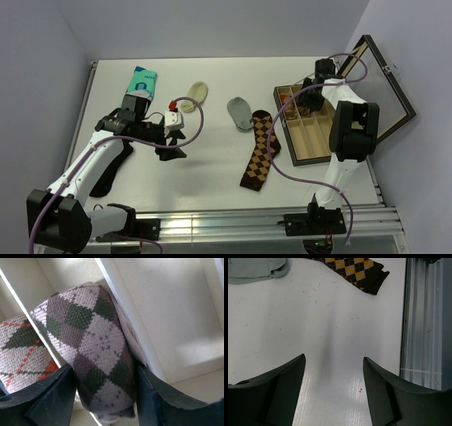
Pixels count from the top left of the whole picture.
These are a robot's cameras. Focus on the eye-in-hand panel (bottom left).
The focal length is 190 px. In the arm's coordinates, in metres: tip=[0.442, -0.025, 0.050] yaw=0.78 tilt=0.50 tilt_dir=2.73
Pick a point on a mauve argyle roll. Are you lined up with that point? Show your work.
Mauve argyle roll: at (93, 347)
Where the gripper would land: (105, 364)
Gap right in the picture: about -0.001 m
Gap up in the picture: about 0.026 m
Picture right, in the arm's axes = (cos(yaw), sin(yaw)) = (cos(0.78), sin(0.78)) = (0.711, 0.703)
Picture up, in the arm's axes = (-sin(yaw), cos(yaw)) = (-0.703, 0.711)
Move = gap right * picture right + gap up * picture up = -0.001 * (0.711, 0.703) + 0.026 * (-0.703, 0.711) = (-0.019, 0.018) m
Target = tip + move = (0.442, -0.025) + (-0.019, 0.018) = (0.423, -0.007) m
Distance to move = sqrt((-0.019)^2 + 0.018^2) = 0.026 m
Lined up (within 0.02 m)? 0.026 >= 0.02, so no
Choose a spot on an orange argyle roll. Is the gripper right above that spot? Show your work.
Orange argyle roll: at (10, 347)
Where the gripper would land: (105, 364)
Gap right in the picture: about -0.060 m
Gap up in the picture: about 0.021 m
Picture right, in the arm's axes = (cos(yaw), sin(yaw)) = (cos(0.78), sin(0.78)) = (0.711, 0.703)
Picture up, in the arm's axes = (-sin(yaw), cos(yaw)) = (-0.703, 0.711)
Move = gap right * picture right + gap up * picture up = -0.060 * (0.711, 0.703) + 0.021 * (-0.703, 0.711) = (-0.057, -0.027) m
Target = tip + move = (0.442, -0.025) + (-0.057, -0.027) = (0.385, -0.052) m
Distance to move = sqrt((-0.057)^2 + (-0.027)^2) = 0.063 m
Lined up (within 0.02 m)? 0.063 >= 0.02, so no
